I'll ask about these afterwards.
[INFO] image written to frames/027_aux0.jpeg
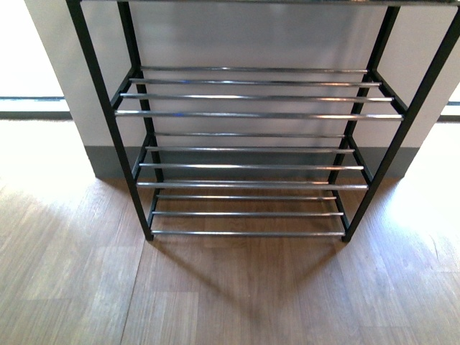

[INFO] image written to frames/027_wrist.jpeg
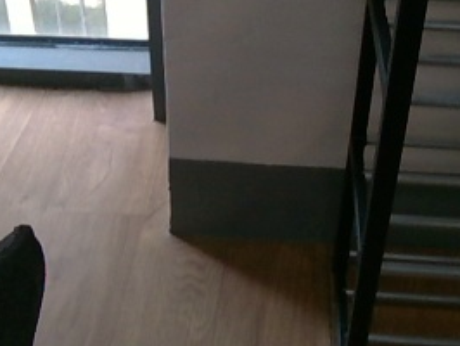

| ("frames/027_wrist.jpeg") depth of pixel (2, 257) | 91 millimetres |
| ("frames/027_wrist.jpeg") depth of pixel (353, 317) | 560 millimetres |
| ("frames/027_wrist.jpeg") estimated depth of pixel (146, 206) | 895 millimetres |
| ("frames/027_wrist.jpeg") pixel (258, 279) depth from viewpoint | 790 millimetres |
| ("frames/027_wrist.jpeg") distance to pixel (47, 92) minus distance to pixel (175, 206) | 322 millimetres |
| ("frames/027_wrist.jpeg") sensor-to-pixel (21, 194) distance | 924 millimetres |
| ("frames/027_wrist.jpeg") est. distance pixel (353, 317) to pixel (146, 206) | 399 millimetres |
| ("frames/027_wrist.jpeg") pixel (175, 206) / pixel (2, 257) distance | 726 millimetres |
